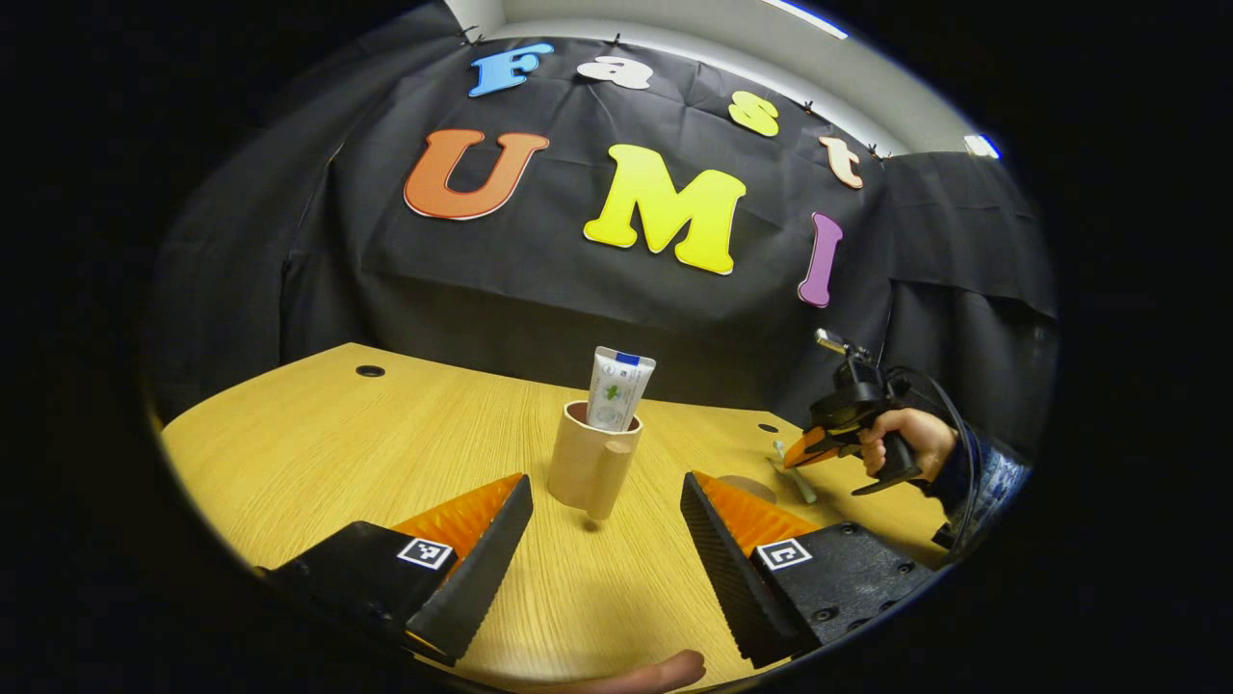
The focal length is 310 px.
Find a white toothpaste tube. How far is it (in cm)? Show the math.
Pixel: (622, 369)
Edge pixels: (590, 385), (641, 397)
Size in pixels = √((641 - 590)² + (397 - 385)²) = 52 px
True size ≈ 4.2 cm
Depth = focal length · true size / size in pixels = 310 · 4.2 / 52 = 25.0 cm
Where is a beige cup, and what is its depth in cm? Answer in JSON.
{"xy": [592, 451], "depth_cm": 24.4}
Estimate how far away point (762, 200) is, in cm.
63.7
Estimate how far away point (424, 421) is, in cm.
31.3
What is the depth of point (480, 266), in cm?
53.9
